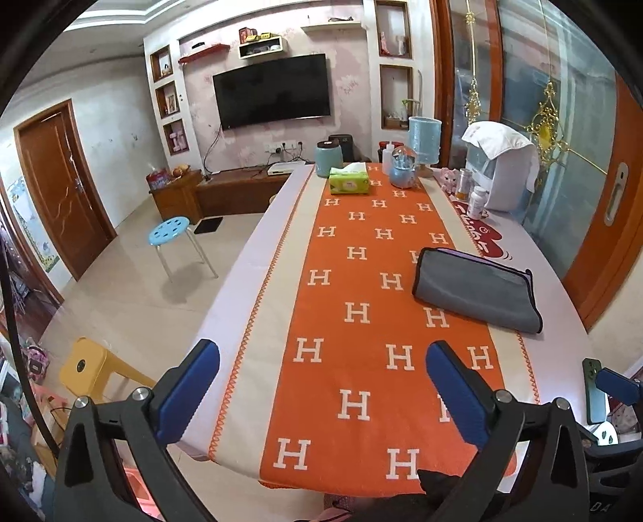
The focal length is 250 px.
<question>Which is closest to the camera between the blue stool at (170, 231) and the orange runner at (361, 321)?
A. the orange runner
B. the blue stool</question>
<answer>A.</answer>
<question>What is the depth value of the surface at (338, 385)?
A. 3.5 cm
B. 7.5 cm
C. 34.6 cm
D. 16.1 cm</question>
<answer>C.</answer>
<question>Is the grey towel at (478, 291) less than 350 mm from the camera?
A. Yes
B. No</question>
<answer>B.</answer>
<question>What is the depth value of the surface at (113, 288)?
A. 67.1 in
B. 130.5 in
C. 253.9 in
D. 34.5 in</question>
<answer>A.</answer>
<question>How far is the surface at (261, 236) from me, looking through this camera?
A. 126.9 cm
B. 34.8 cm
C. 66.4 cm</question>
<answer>C.</answer>
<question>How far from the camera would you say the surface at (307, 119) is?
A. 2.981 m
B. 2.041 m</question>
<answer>B.</answer>
